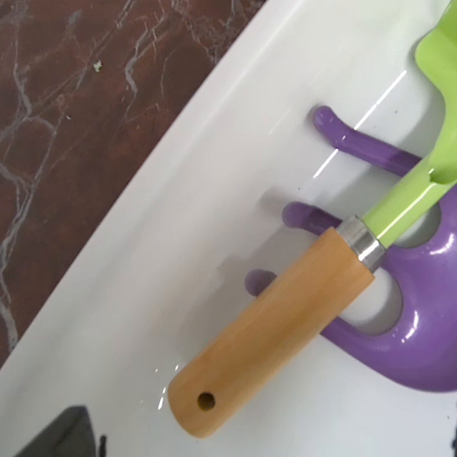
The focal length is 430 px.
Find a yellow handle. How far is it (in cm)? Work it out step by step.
Position in the image: (306, 296)
Endpoints: (177, 421), (353, 252)
Size in pixels = √((353 − 177)² + (421 − 252)²) = 244 px
Physical size ≈ 7.8 cm
Depth = focal length × physical size ÷ size in pixels = 430 × 7.8 ÷ 244 = 13.7 cm
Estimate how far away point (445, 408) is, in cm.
14.9
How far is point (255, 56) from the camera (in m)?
0.104
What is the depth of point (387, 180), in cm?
16.0
